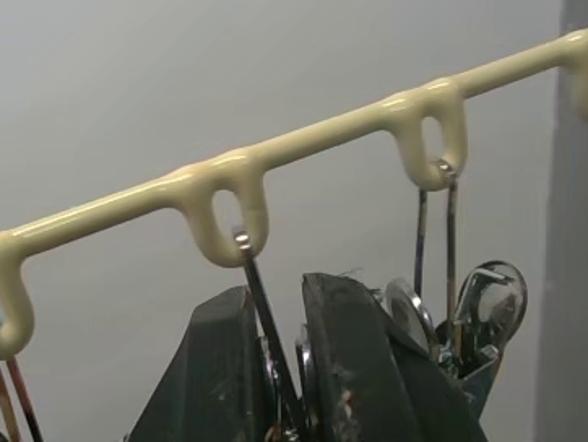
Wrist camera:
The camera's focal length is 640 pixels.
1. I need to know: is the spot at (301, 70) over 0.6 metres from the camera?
Yes
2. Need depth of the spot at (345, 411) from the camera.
It's about 0.069 metres away.
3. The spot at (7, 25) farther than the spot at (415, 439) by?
Around 0.558 metres, I think.
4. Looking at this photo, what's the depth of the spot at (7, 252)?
It's about 0.110 metres away.
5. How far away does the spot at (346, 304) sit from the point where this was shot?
0.090 metres.
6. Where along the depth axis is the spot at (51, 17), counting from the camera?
0.637 metres from the camera.
